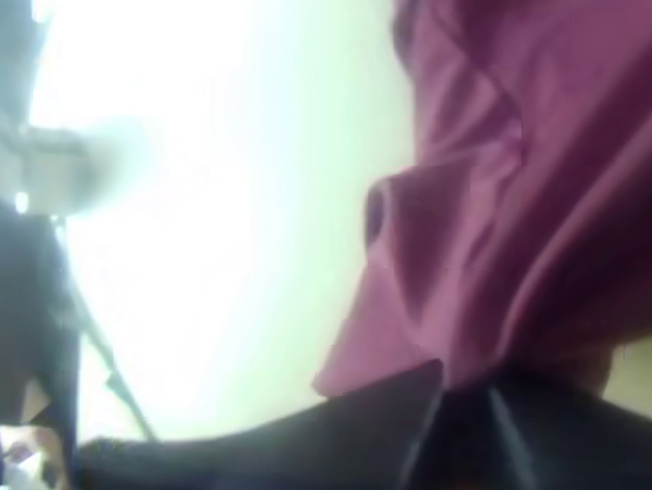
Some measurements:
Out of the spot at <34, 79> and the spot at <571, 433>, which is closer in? The spot at <571, 433>.
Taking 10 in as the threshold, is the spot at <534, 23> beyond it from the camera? No.
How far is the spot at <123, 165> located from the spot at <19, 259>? 9.7 in.
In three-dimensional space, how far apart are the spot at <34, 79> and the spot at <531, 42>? 28.4 in.
